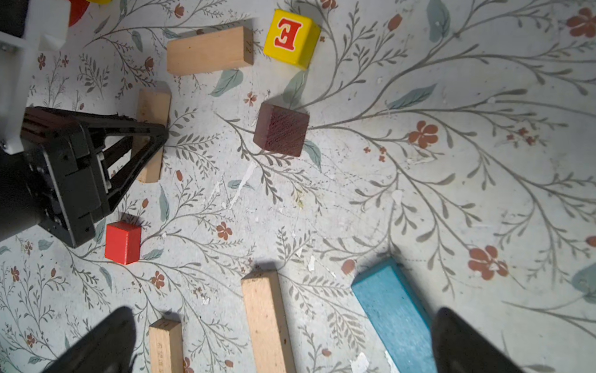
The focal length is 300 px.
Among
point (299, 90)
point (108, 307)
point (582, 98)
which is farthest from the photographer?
point (108, 307)

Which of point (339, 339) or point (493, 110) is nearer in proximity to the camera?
point (493, 110)

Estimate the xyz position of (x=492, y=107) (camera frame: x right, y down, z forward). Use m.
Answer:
(0.109, -0.042, 0.170)

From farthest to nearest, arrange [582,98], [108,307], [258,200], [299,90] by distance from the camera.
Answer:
[108,307]
[258,200]
[299,90]
[582,98]

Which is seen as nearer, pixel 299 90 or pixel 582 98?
pixel 582 98

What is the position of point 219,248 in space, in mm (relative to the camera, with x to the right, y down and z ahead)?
(-65, 47, 250)

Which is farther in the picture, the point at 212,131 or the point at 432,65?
the point at 212,131

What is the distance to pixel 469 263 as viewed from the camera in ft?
0.604

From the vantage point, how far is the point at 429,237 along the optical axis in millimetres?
190

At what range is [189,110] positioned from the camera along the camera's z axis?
249 millimetres

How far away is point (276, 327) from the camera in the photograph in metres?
0.222

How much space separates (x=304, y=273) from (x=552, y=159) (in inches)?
6.30

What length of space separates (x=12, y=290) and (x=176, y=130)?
32.9 cm

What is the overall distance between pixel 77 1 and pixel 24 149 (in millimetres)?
200

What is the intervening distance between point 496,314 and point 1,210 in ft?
0.927

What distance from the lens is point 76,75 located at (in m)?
0.301

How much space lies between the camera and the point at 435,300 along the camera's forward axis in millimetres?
194

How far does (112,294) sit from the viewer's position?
0.305 meters

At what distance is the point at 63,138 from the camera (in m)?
0.165

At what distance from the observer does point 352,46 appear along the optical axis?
0.637 ft

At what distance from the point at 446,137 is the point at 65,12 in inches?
9.33

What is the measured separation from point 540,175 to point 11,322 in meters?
0.566

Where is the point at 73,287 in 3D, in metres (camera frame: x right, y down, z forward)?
(-0.247, 0.102, 0.328)
